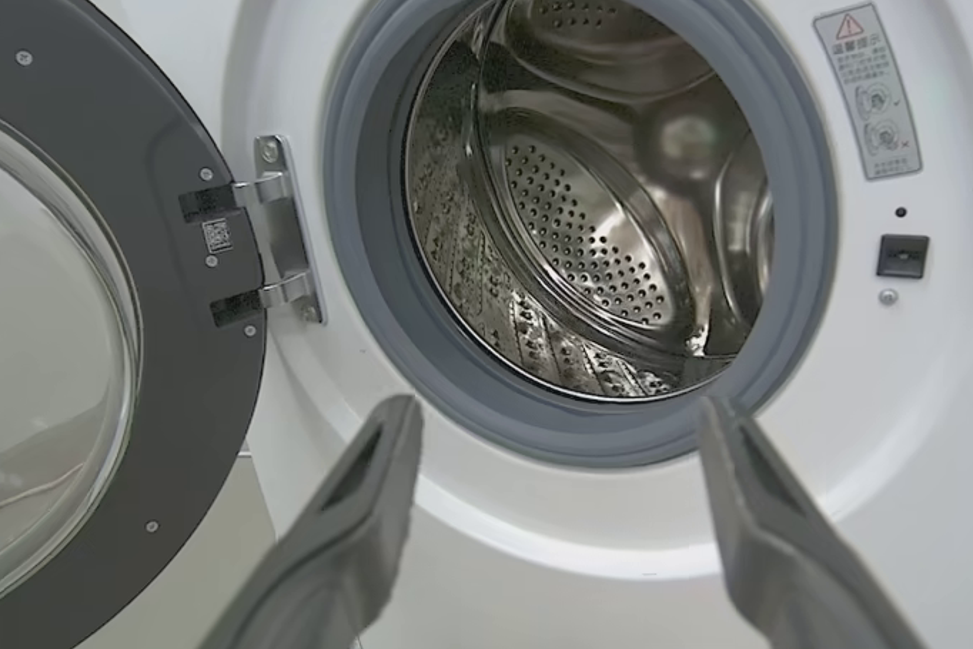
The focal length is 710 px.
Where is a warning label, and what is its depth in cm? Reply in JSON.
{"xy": [853, 37], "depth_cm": 32.6}
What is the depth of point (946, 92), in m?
0.317
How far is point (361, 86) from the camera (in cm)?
44.9
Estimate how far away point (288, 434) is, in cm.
60.1
